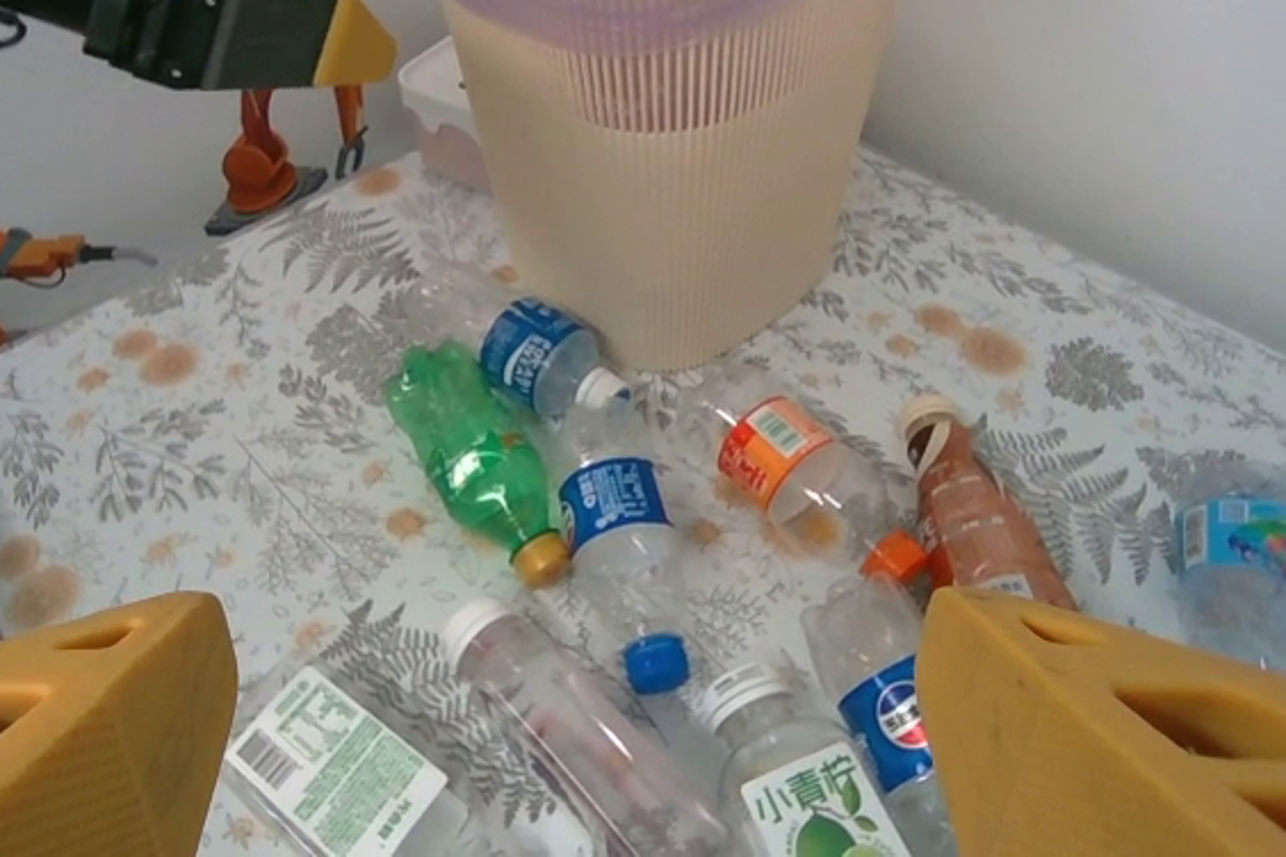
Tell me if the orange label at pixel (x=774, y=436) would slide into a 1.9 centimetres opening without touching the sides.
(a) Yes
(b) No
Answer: b
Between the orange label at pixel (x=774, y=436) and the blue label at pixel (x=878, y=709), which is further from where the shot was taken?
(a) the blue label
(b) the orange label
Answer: b
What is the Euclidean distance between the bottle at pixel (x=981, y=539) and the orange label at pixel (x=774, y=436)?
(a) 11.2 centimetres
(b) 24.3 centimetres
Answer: a
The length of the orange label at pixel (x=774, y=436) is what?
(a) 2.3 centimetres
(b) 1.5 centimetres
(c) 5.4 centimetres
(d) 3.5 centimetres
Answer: c
